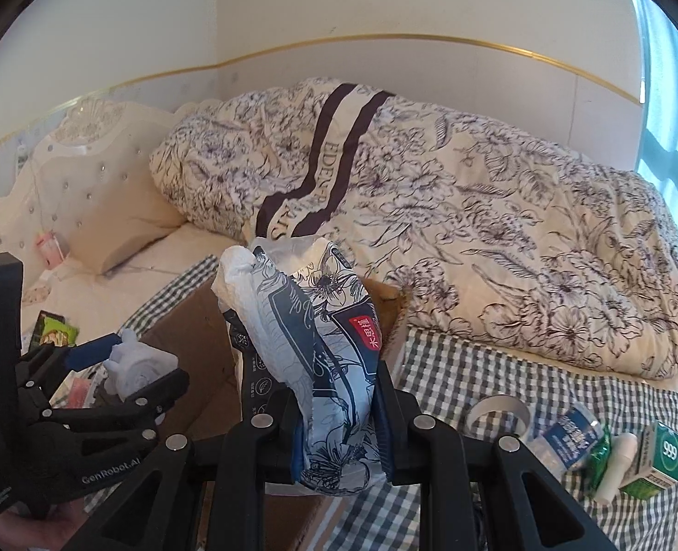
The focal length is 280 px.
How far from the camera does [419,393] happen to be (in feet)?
1.105

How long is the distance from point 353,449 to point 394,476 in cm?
3.3

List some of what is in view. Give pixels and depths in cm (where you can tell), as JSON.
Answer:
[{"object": "blue packet", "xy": [568, 440]}, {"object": "blue-and-white floral tissue pack", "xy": [315, 353], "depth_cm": 9.8}, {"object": "white tube", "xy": [615, 468]}, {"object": "tape roll", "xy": [500, 404], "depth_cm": 29.3}]

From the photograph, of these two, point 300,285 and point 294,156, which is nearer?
point 300,285

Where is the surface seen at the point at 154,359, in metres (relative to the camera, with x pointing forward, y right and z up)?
(0.145, -0.116, -0.050)

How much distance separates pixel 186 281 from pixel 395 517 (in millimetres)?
543

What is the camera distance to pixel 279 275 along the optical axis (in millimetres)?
111

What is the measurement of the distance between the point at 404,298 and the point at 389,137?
50.4 cm

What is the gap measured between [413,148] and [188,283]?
0.579 meters

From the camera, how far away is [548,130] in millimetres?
741

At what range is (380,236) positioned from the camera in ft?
1.621

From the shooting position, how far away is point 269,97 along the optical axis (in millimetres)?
752

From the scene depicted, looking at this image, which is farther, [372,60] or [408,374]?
[372,60]

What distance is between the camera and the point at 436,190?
22.64 inches

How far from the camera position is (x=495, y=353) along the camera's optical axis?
0.367 meters

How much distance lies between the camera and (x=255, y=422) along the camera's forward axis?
73 millimetres

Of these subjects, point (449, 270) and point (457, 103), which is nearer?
point (449, 270)

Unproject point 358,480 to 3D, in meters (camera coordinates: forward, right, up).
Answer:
(0.089, 0.007, -0.078)
